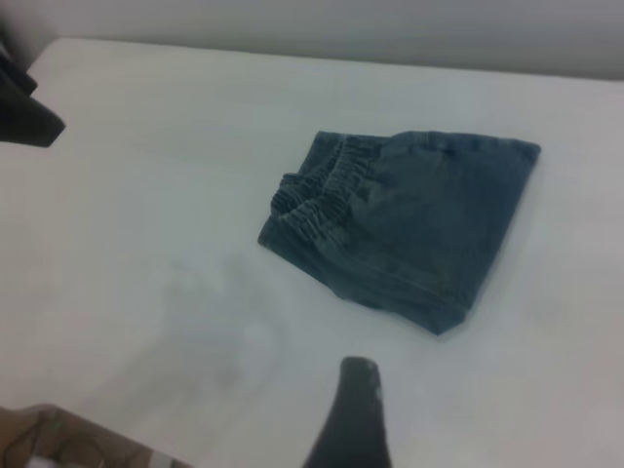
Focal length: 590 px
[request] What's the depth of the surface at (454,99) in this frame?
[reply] Around 75.1 centimeters.
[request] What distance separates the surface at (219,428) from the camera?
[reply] Around 61.1 centimeters.
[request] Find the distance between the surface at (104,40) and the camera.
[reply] Around 105.8 centimeters.
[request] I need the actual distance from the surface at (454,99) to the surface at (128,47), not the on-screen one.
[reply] Around 57.8 centimeters.
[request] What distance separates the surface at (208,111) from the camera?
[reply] Around 87.2 centimeters.
